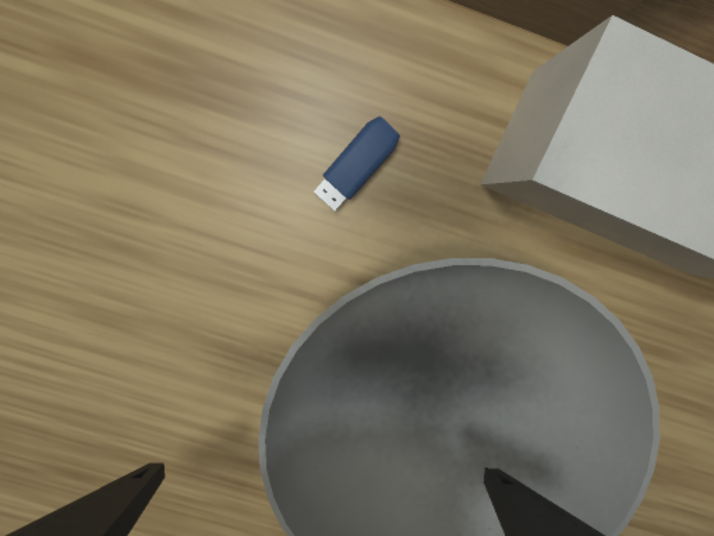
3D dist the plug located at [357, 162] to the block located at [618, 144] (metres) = 0.104
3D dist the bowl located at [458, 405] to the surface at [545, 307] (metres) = 0.077
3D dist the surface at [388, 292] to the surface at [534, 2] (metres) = 0.736
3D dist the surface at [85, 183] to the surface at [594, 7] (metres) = 0.783
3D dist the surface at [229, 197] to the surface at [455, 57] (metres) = 0.132
